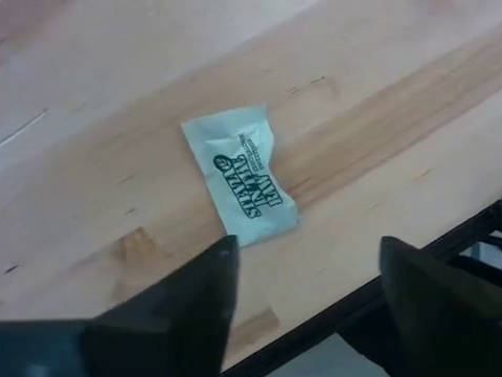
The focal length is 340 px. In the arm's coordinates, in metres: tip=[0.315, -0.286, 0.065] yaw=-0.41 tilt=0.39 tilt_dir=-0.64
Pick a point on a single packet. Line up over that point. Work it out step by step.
Single packet: pixel (243, 178)
Spot straight below the gripper: (265, 194)
Gap right in the picture ≈ -0.009 m
Gap up in the picture ≈ 0.009 m
Picture right, in the arm's axes = (cos(yaw), sin(yaw)) = (cos(-0.41), sin(-0.41)) = (0.917, -0.399)
Picture up, in the arm's axes = (-sin(yaw), cos(yaw)) = (0.399, 0.917)
Move = gap right * picture right + gap up * picture up = -0.009 * (0.917, -0.399) + 0.009 * (0.399, 0.917) = (-0.005, 0.012) m
Target = tip + move = (0.315, -0.286) + (-0.005, 0.012) = (0.310, -0.274) m
Distance to move = sqrt((-0.005)^2 + 0.012^2) = 0.013 m
Lined up before moving (within 0.02 m)? 0.013 < 0.02, so yes
